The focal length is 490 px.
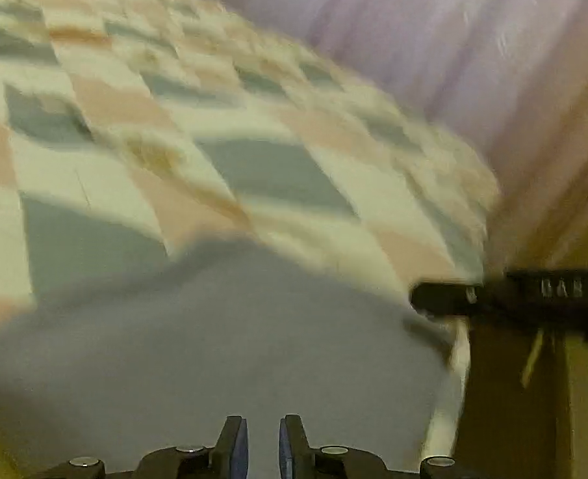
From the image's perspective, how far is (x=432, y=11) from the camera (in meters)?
1.74

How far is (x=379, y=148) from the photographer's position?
685 mm

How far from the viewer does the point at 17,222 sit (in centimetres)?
35.5

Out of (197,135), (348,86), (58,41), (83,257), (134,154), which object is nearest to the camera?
(83,257)

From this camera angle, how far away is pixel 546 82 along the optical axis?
166.6 centimetres

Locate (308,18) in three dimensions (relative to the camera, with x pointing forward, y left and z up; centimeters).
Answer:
(193.2, -7.3, 94.8)

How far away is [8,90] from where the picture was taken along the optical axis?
1.723 feet

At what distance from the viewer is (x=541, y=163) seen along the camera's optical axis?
5.848ft

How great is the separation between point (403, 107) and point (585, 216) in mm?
1030

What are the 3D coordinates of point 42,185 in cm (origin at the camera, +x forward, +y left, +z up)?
(40.7, 23.0, 5.6)

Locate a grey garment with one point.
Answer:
[197,358]

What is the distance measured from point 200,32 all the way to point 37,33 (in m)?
0.45

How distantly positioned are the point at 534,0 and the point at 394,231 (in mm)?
1612

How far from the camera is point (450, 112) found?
1.85 m

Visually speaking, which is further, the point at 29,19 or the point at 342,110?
the point at 342,110

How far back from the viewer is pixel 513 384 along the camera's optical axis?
5.226 ft

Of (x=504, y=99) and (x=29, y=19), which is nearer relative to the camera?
(x=29, y=19)

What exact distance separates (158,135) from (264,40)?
0.76m
